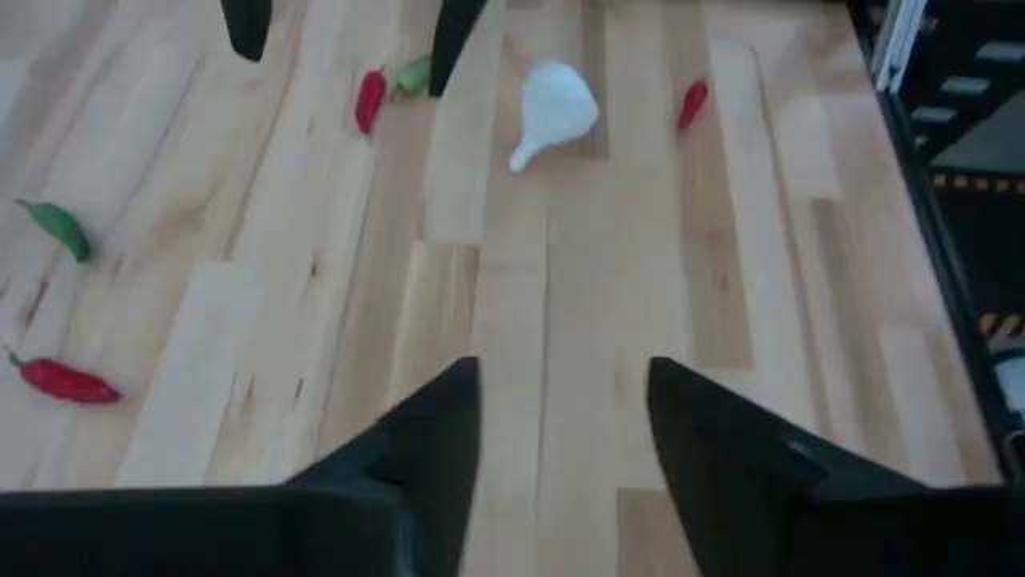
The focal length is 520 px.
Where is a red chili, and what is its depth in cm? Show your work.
Location: (66, 383)
Opposite edges: (11, 363), (115, 401)
Size in the image = √((115 − 11)² + (401 − 363)²) = 111 px
Real size ≈ 6.0 cm
Distance from the camera = focal length × real size ÷ size in the image = 520 × 6.0 ÷ 111 = 28.1 cm
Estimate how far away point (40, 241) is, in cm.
31.6
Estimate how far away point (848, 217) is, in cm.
37.4
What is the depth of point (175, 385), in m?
0.287
